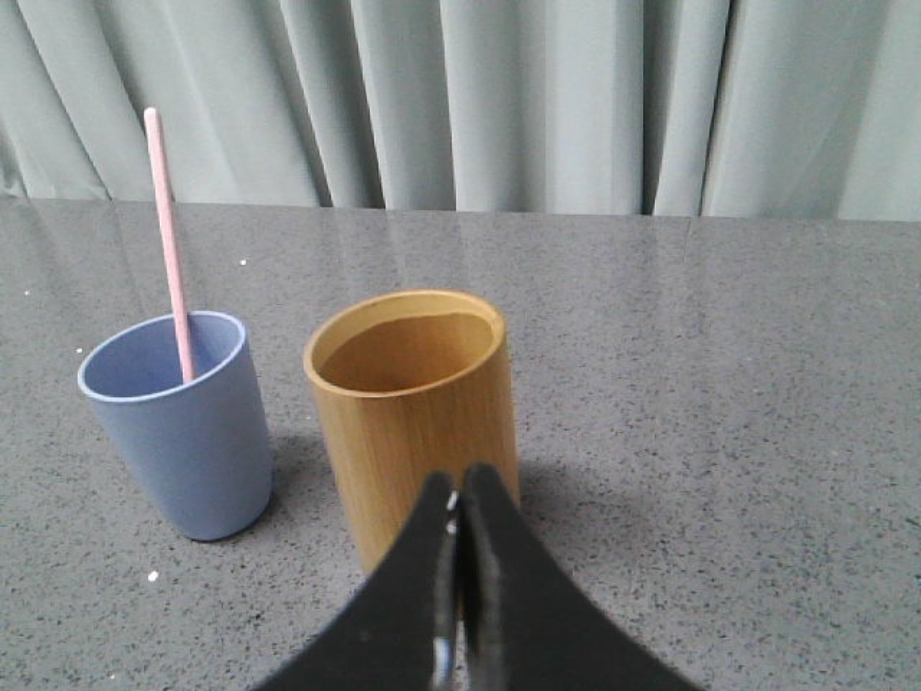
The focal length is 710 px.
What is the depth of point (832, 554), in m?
0.33
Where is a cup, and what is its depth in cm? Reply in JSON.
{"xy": [190, 439], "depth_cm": 33.0}
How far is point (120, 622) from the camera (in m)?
0.34
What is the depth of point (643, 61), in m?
0.63
